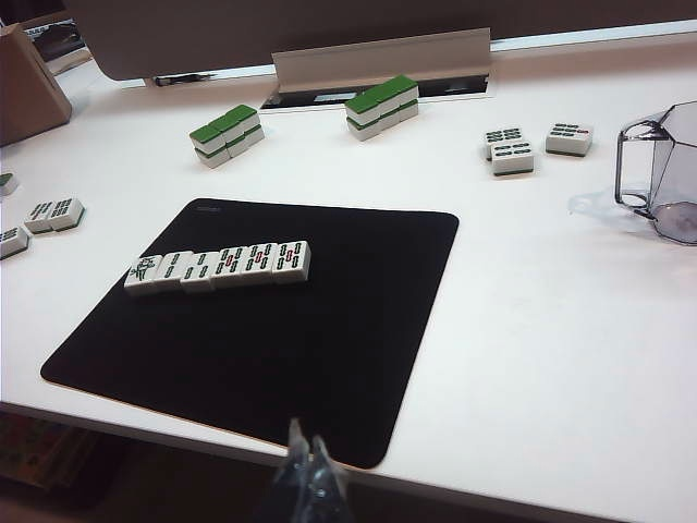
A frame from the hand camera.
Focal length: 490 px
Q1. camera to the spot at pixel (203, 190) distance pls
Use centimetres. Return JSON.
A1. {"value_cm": 69}

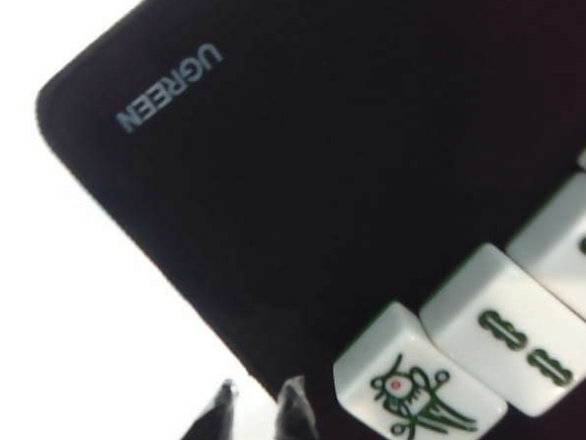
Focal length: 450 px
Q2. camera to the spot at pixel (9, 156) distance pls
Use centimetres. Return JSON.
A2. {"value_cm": 14}

